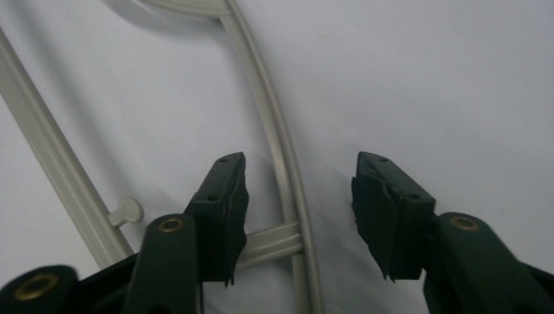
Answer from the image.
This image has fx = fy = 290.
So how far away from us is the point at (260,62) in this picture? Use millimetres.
127 millimetres
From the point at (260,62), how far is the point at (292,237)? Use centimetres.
7.8 centimetres
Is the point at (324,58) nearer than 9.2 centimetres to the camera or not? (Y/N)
N
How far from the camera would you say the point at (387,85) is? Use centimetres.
13.2 centimetres
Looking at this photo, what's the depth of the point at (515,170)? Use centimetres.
12.0 centimetres
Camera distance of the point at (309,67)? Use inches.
5.3 inches
